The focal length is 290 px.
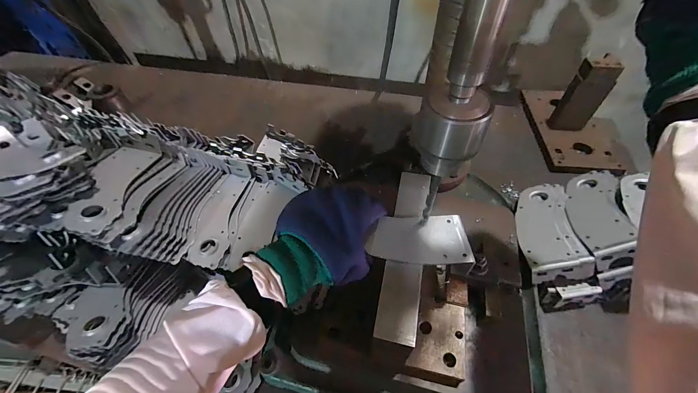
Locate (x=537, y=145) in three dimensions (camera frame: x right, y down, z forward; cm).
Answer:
(44.2, -11.9, 68.9)

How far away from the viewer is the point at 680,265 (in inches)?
6.48

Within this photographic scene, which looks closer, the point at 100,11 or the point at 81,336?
the point at 81,336

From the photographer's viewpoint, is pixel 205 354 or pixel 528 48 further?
pixel 528 48

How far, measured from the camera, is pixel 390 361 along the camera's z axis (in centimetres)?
36.6

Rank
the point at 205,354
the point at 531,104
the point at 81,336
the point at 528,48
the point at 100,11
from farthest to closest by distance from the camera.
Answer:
the point at 100,11 > the point at 528,48 > the point at 531,104 > the point at 81,336 > the point at 205,354

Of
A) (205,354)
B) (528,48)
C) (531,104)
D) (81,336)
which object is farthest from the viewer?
(528,48)

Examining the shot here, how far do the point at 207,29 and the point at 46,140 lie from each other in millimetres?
1095

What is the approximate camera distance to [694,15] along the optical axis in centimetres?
18.7

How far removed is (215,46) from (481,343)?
1525mm

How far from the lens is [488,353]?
0.386 metres

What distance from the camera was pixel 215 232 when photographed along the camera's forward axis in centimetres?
44.0

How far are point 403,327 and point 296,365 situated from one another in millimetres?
194

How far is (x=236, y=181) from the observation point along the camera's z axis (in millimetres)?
498

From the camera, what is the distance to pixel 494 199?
0.554 meters

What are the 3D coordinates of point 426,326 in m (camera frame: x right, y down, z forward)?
(0.097, 0.162, 0.369)

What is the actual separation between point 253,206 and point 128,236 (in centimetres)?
16.9

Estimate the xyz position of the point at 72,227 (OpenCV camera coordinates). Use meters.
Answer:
(-0.317, 0.035, 0.338)

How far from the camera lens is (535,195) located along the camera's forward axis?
51.9 cm

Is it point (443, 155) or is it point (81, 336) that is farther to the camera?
point (81, 336)

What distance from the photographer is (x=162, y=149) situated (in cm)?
45.7

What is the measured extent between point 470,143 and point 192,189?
0.408 meters

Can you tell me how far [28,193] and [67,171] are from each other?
4.4cm
